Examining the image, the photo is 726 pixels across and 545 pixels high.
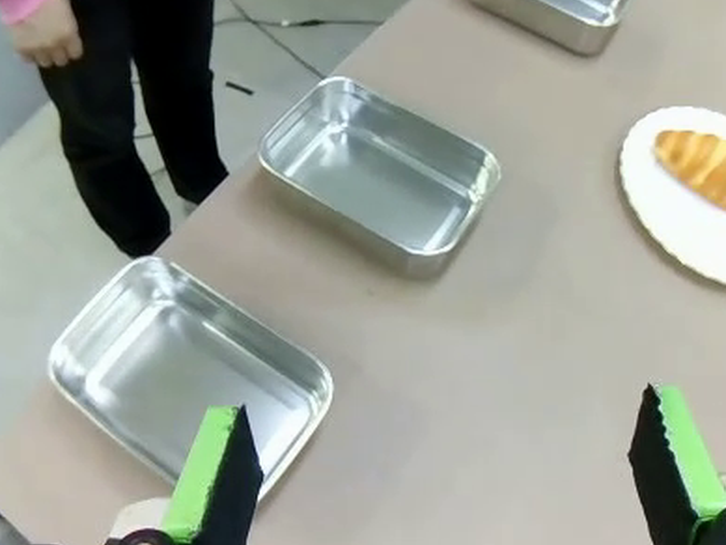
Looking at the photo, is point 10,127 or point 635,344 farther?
point 10,127

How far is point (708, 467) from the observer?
0.11m

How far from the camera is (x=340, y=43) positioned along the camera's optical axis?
77.66 inches

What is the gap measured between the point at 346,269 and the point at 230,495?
17.20 inches

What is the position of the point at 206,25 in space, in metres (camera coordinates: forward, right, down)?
(1.141, -0.286, -0.441)

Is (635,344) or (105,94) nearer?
(635,344)

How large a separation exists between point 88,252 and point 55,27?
3.043 feet

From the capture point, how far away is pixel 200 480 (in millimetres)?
123

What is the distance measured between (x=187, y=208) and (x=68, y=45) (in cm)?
85.6

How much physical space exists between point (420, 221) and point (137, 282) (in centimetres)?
24.8

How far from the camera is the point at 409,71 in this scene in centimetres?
68.4

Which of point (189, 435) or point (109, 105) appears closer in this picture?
point (189, 435)

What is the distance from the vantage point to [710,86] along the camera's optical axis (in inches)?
27.87

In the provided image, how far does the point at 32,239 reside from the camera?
1605 mm

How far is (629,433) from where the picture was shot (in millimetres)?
502

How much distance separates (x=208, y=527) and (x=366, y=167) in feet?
1.71

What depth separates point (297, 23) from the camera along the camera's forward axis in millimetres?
2011

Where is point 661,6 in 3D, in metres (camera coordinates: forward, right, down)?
(0.781, 0.391, -0.347)

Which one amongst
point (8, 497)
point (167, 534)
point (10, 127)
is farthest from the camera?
point (10, 127)

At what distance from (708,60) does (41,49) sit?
843mm

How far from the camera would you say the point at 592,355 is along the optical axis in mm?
535

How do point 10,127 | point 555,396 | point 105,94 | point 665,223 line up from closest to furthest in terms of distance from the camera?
point 555,396, point 665,223, point 105,94, point 10,127

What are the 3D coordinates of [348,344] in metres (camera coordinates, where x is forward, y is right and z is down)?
(0.530, -0.012, 0.057)
